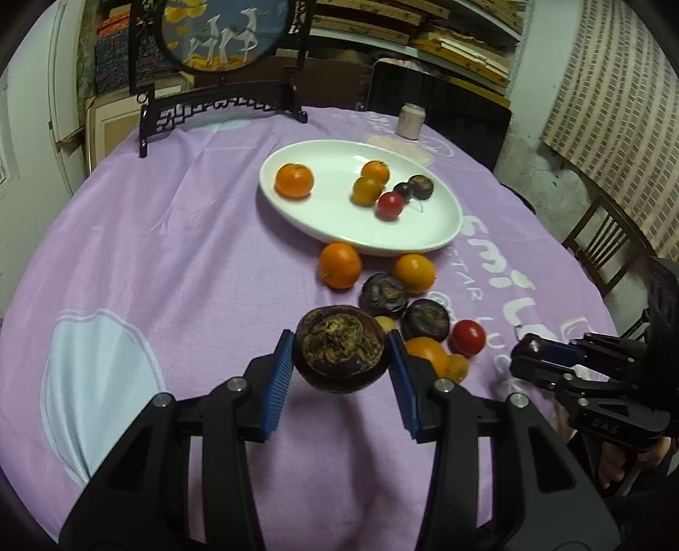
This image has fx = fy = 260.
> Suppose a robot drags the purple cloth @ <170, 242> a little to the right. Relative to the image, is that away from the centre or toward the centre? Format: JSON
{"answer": "toward the centre"}
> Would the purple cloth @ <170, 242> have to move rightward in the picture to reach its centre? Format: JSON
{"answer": "yes"}
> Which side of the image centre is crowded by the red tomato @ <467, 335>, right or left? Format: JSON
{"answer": "right"}
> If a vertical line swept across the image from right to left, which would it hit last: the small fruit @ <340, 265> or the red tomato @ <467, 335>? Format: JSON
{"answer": "the small fruit"}
